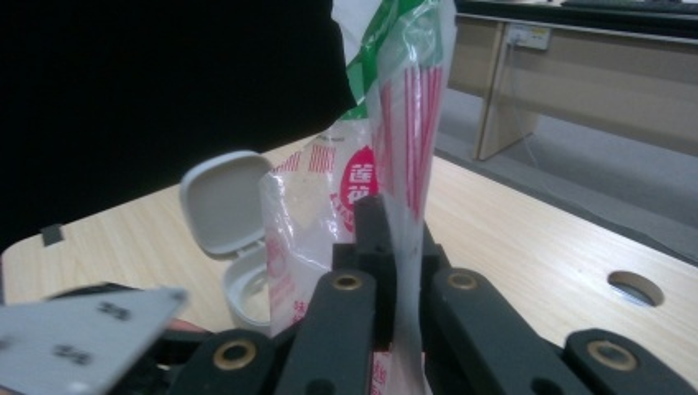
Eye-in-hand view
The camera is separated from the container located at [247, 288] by 28 cm.
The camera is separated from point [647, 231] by 145 cm.
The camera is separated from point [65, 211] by 69 cm.
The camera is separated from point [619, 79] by 133 cm.
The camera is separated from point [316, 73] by 89 cm.
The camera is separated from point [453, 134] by 219 cm.
